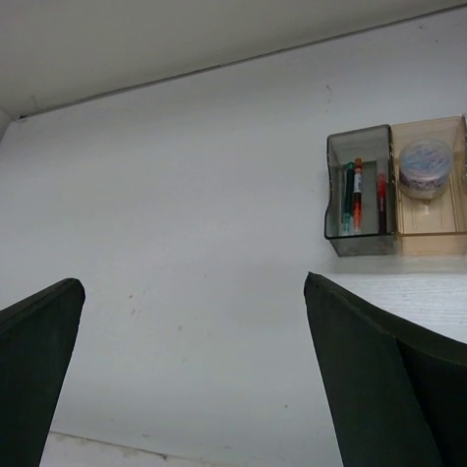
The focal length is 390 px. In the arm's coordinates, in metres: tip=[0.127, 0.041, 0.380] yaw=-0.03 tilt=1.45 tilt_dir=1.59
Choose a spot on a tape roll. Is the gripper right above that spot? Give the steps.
Tape roll: pixel (423, 167)
Spot straight below the gripper: (332, 410)
Gap right in the picture ≈ 0.162 m
Gap up in the picture ≈ 0.253 m
Picture right, in the arm's axes = (cos(yaw), sin(yaw)) = (cos(-0.03), sin(-0.03)) = (1.000, -0.030)
Picture up, in the arm's axes = (-sin(yaw), cos(yaw)) = (0.030, 1.000)
Move = gap right × picture right + gap up × picture up = 0.162 × (1.000, -0.030) + 0.253 × (0.030, 1.000) = (0.170, 0.248) m
New position = tip + move = (0.127, 0.041) + (0.170, 0.248) = (0.297, 0.289) m
Distance to move = √(0.170² + 0.248²) = 0.301 m
Lined up (within 0.02 m)? 0.301 ≥ 0.02, so no
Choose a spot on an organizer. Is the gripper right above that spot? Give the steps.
Organizer: pixel (361, 246)
Spot straight below the gripper: (332, 410)
Gap right in the picture ≈ 0.072 m
Gap up in the picture ≈ 0.180 m
Picture right, in the arm's axes = (cos(yaw), sin(yaw)) = (cos(-0.03), sin(-0.03)) = (1.000, -0.030)
Picture up, in the arm's axes = (-sin(yaw), cos(yaw)) = (0.030, 1.000)
Move = gap right × picture right + gap up × picture up = 0.072 × (1.000, -0.030) + 0.180 × (0.030, 1.000) = (0.077, 0.178) m
New position = tip + move = (0.127, 0.041) + (0.077, 0.178) = (0.204, 0.219) m
Distance to move = √(0.077² + 0.178²) = 0.194 m
Lined up (within 0.02 m)? 0.194 ≥ 0.02, so no
